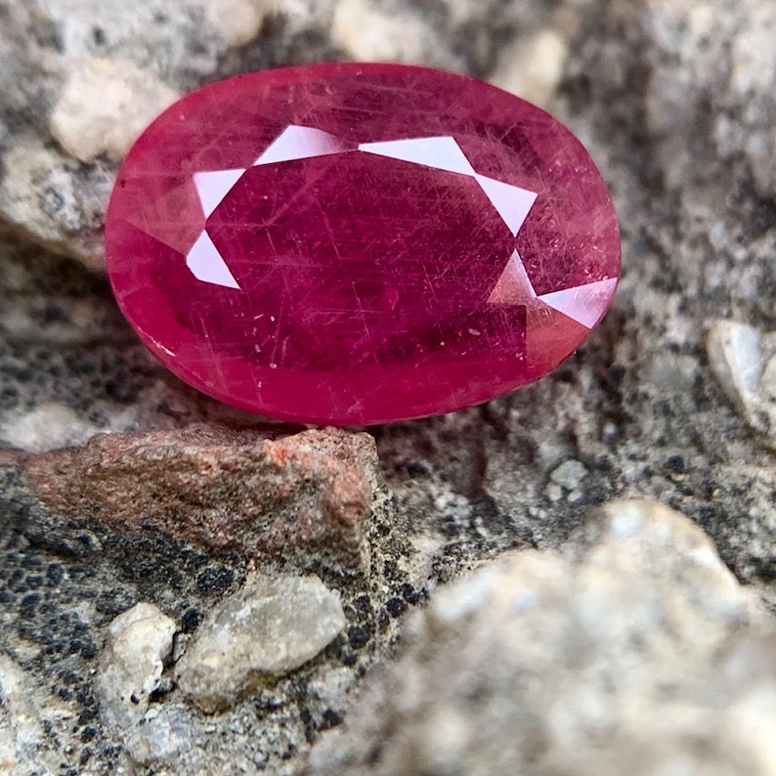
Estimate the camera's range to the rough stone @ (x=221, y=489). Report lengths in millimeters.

40

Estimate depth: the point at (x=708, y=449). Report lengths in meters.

0.041

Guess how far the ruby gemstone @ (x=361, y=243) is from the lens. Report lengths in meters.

0.040

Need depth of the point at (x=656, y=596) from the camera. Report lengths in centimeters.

3.5

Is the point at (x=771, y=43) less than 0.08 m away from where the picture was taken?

Yes

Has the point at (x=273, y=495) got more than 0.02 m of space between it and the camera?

Yes

